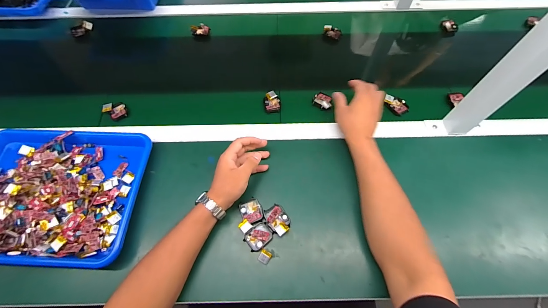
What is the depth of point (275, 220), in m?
0.447
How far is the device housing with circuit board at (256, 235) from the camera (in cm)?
44.3
